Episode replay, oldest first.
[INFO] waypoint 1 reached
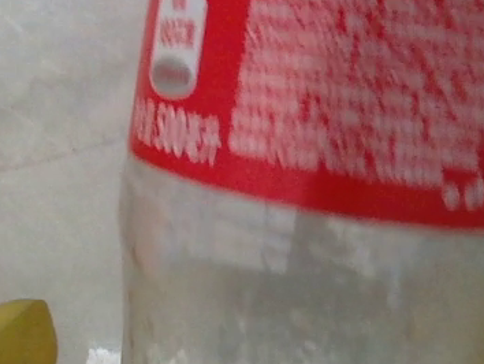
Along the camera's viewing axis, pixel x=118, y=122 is 5 inches out.
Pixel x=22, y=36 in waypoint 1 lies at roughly 5 inches from the camera.
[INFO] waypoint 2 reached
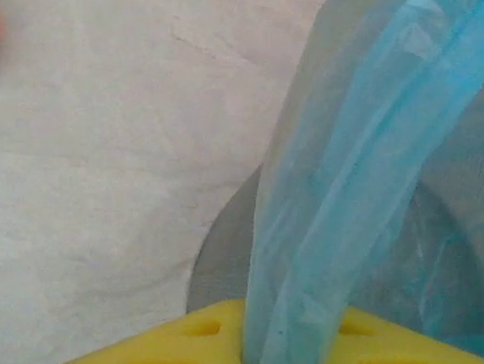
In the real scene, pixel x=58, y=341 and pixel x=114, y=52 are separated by 7 inches, point to point.
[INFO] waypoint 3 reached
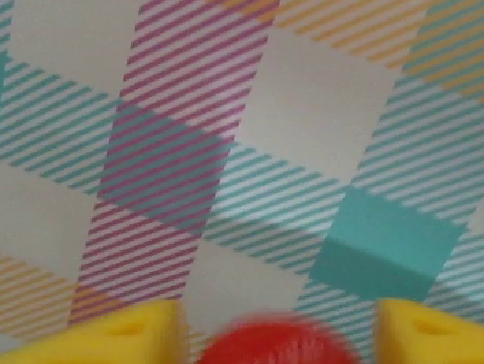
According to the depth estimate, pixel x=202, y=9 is 13 inches from the camera.
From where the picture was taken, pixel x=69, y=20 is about 14 inches away.
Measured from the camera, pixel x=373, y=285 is 16 inches away.
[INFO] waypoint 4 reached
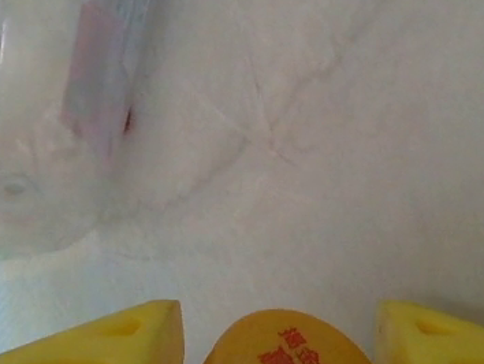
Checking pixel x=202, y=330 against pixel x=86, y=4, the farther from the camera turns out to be pixel x=202, y=330.
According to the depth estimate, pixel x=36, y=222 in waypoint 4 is 7 inches from the camera.
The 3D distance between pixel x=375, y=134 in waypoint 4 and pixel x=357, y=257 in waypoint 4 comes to 1 inch.
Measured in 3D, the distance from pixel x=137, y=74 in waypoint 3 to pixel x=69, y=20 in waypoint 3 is 2 inches.
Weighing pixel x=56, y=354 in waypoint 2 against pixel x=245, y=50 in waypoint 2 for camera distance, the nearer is pixel x=56, y=354 in waypoint 2.
